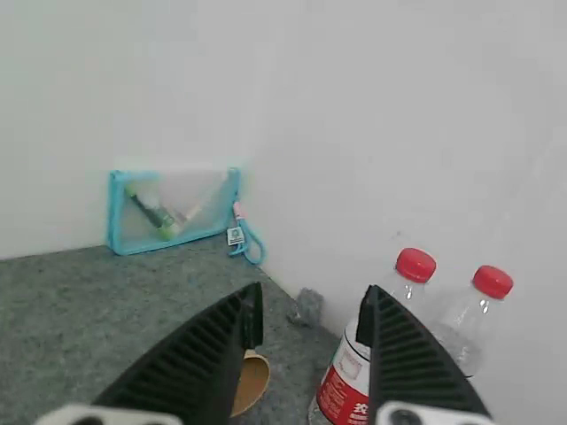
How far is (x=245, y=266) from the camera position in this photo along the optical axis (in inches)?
24.47

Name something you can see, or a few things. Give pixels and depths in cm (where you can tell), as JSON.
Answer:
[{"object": "blue pouch", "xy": [172, 207], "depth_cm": 61.7}, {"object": "tan paper cup", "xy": [252, 383]}]

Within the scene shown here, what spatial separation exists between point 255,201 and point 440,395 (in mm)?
575

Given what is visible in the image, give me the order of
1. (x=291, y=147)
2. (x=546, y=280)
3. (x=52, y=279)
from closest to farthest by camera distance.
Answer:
(x=546, y=280)
(x=52, y=279)
(x=291, y=147)

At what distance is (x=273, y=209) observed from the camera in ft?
2.049

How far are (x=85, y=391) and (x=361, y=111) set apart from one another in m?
0.425

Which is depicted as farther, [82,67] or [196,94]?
[196,94]

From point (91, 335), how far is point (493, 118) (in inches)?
18.68

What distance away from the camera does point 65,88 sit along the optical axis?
0.449 metres

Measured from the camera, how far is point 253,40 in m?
0.564

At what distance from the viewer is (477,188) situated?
1.372ft

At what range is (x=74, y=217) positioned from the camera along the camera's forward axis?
20.93 inches

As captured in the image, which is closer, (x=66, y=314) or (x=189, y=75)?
(x=66, y=314)

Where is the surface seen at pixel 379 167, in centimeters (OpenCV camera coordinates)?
(10.8, -5.6, 49.1)

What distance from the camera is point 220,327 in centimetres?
10.5

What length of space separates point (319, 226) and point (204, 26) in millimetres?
303

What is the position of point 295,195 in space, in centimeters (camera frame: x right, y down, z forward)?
(0.5, -2.6, 59.0)

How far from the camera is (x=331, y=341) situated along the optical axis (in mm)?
536
